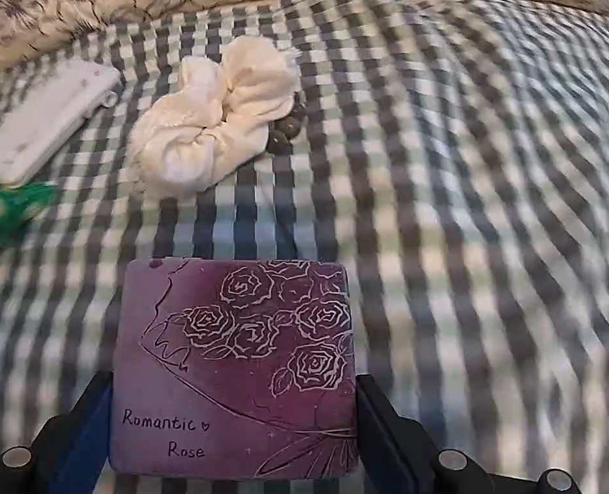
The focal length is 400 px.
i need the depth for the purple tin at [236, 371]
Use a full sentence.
In this image, the depth of the purple tin at [236, 371] is roughly 102 mm.

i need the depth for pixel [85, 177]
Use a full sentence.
In this image, the depth of pixel [85, 177] is roughly 200 mm.

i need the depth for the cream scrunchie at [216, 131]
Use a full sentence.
In this image, the depth of the cream scrunchie at [216, 131] is roughly 162 mm.

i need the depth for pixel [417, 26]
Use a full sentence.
In this image, the depth of pixel [417, 26] is roughly 220 mm.

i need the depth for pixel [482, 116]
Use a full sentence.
In this image, the depth of pixel [482, 116] is roughly 195 mm.

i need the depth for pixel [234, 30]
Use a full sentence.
In this image, the depth of pixel [234, 30] is roughly 245 mm.

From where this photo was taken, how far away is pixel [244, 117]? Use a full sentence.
Pixel [244, 117] lies at roughly 171 mm from the camera.

